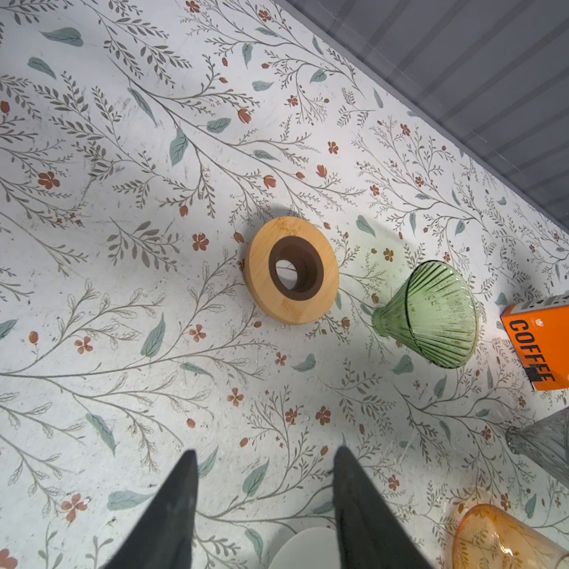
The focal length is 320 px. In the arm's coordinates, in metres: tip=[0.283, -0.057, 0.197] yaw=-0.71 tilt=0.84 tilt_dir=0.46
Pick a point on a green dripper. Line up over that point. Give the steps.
Green dripper: pixel (427, 316)
Going straight down, the gripper lands at: (168, 417)
Gap right in the picture ≈ 0.254 m
Gap up in the picture ≈ 0.088 m
Picture right, in the arm's axes = (cos(yaw), sin(yaw)) = (cos(-0.71), sin(-0.71)) = (0.758, -0.652)
Picture up, in the arm's axes = (-sin(yaw), cos(yaw)) = (0.652, 0.758)
Move = gap right * picture right + gap up * picture up = 0.254 * (0.758, -0.652) + 0.088 * (0.652, 0.758) = (0.250, -0.099) m
Goal = tip + move = (0.283, -0.057) + (0.250, -0.099) = (0.533, -0.156) m
Length of the move = sqrt(0.250^2 + (-0.099)^2) = 0.269 m
Lined up before the move (within 0.02 m)? 0.269 >= 0.02, so no
